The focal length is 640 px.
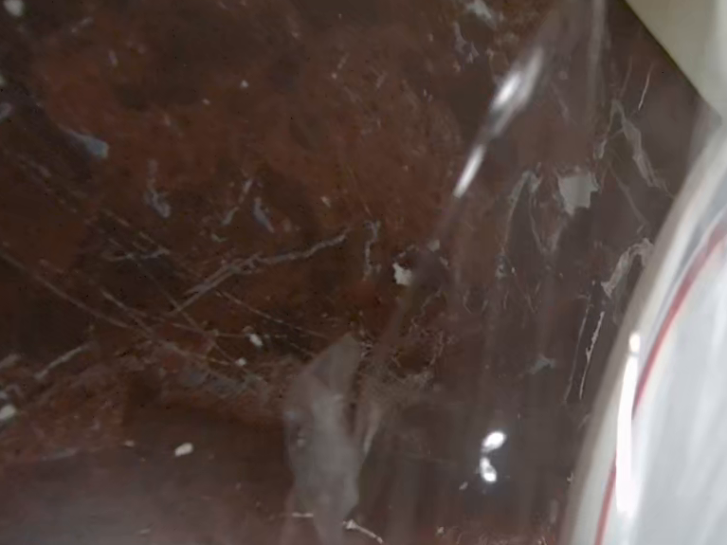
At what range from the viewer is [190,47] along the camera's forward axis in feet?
0.456

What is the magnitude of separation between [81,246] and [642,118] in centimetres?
18.8

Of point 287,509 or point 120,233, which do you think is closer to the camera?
point 120,233

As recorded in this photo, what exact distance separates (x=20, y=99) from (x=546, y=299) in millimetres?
143

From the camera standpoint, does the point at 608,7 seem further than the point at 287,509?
Yes

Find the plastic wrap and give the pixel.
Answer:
(481,389)

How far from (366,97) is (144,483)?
0.304 ft

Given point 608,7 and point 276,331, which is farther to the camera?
point 608,7

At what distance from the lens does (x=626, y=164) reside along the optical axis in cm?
22.5

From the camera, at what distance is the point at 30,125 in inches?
4.95

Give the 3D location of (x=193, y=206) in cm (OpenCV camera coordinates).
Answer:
(-3.1, -1.1, 14.1)

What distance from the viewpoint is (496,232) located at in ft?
0.618

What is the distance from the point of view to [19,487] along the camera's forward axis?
126mm

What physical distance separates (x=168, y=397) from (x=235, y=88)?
0.060 meters

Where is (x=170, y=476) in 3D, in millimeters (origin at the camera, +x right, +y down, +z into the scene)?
(-38, 40, 140)

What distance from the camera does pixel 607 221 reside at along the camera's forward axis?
22.1 cm

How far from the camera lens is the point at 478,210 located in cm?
18.4

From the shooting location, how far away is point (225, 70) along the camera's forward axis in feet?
0.468
